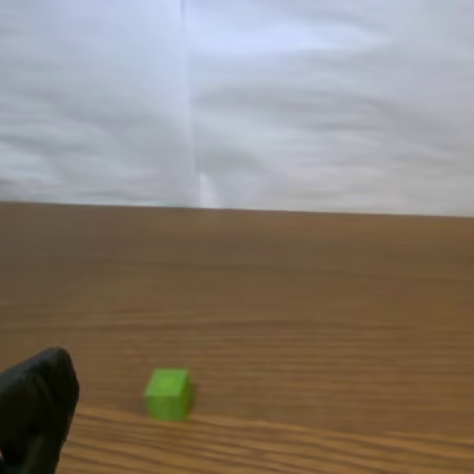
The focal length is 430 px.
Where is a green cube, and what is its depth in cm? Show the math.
Pixel: (169, 394)
Edges: (169, 369), (169, 419)
Apparent span = 419 - 369 = 50 px
Actual span: about 3.6 cm
Depth = focal length * actual span / apparent span = 430 * 3.6 / 50 = 31.0 cm
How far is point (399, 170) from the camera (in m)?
0.62
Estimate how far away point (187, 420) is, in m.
0.32
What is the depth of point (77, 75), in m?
0.62
